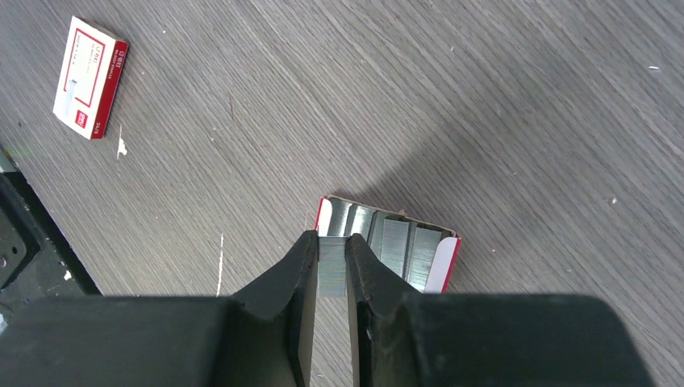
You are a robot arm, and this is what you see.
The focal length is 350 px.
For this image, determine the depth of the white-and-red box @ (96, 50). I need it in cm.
About 21.5 centimeters from the camera.
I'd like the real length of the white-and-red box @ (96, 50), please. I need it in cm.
7.0 centimeters or so.
